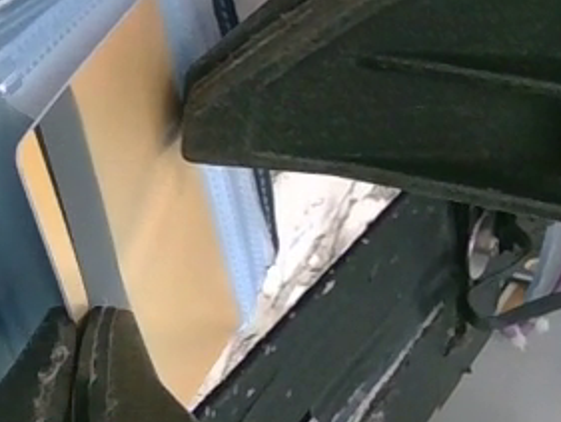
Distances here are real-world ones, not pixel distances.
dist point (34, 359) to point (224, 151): 2.4 inches
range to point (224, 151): 6.2 inches
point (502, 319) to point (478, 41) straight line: 11.4 inches
